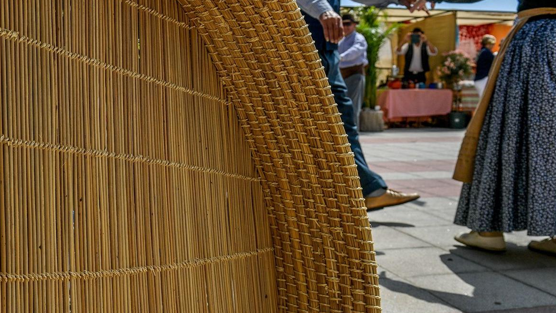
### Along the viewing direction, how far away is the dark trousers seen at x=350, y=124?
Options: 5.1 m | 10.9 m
5.1 m

